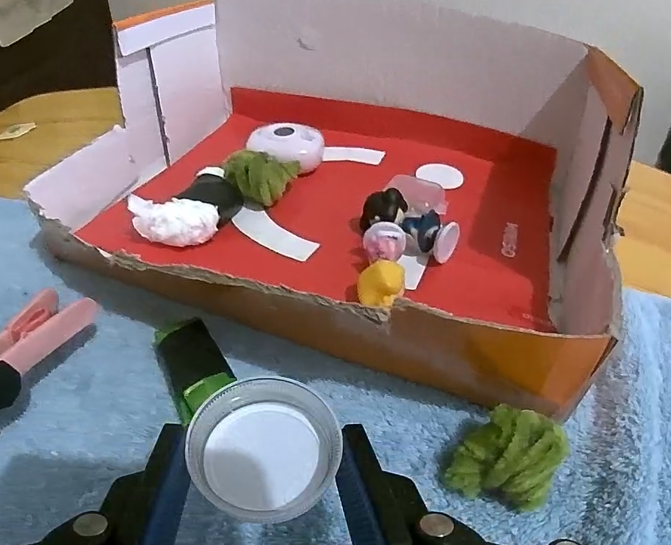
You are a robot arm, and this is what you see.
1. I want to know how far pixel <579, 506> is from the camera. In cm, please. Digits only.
13
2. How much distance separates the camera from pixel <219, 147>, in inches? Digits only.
13
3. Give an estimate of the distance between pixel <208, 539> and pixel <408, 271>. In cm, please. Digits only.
14
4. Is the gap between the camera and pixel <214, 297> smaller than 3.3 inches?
no
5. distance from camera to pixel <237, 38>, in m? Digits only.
0.30
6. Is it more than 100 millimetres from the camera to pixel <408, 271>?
yes
